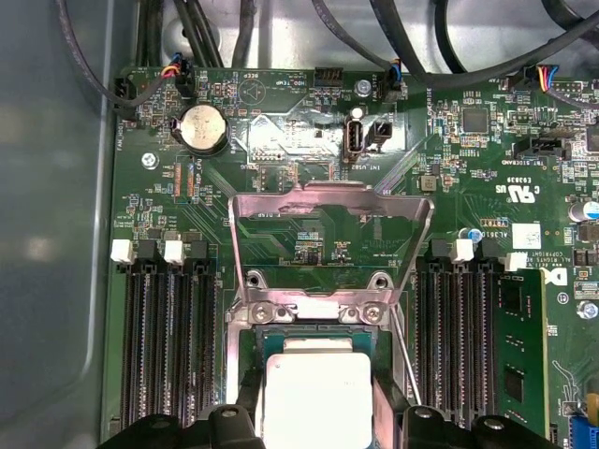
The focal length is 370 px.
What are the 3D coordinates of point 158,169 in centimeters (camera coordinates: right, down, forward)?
(-6.2, -2.7, 16.4)

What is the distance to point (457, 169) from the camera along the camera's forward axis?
0.17 m

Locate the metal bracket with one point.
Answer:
[328,196]

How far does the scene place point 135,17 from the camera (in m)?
0.19

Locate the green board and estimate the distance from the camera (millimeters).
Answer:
(449, 187), 167 millimeters

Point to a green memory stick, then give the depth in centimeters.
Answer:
[517, 347], 14.3 centimeters

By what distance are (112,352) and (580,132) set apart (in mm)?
232

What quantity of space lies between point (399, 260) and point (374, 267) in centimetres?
1.1

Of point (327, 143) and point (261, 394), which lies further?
point (327, 143)

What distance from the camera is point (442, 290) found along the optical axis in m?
0.16

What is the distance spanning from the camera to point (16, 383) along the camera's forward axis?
0.11 m

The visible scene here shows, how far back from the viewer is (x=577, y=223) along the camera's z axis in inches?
6.60

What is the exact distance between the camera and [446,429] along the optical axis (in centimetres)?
9.3

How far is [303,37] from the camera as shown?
185 mm

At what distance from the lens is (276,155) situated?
166 mm

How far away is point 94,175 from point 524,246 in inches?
7.48

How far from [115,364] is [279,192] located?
0.334ft

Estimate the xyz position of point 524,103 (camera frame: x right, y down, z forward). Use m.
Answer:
(0.106, -0.059, 0.171)

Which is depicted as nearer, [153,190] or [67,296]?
[67,296]
